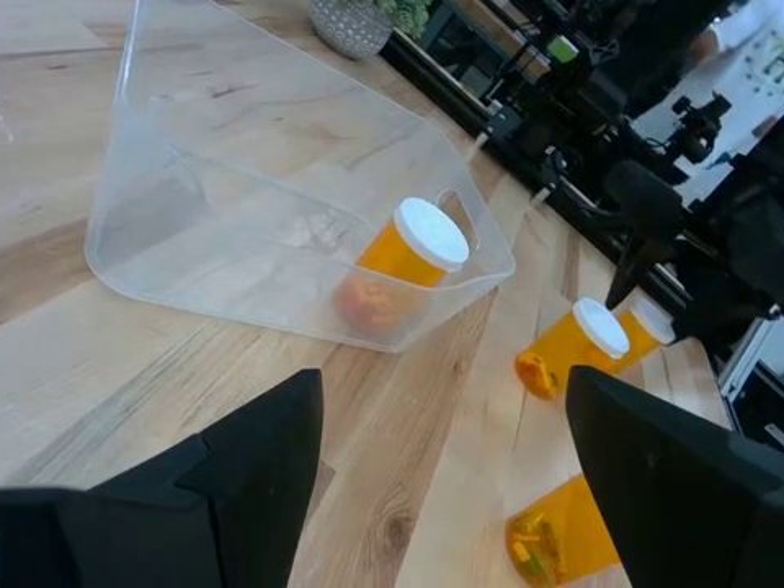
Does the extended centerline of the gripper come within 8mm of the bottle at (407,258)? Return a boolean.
false
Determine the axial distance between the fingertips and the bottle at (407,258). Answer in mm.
Around 159mm forward.
